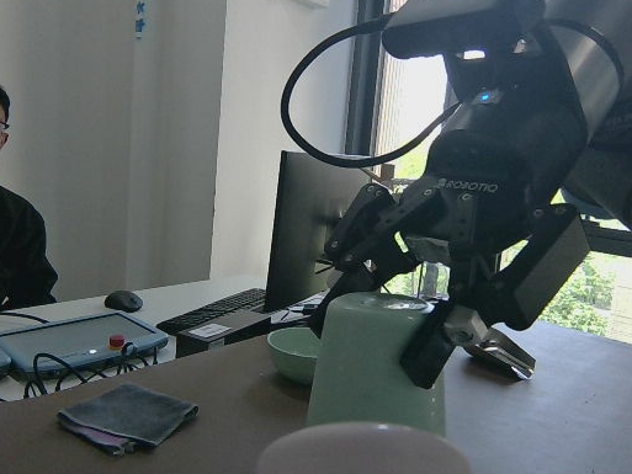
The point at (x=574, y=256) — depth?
28.1 centimetres
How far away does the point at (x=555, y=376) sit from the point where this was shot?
99.9 centimetres
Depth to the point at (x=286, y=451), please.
13.2 centimetres
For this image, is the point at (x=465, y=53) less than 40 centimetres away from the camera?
yes
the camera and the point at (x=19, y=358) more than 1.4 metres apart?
no
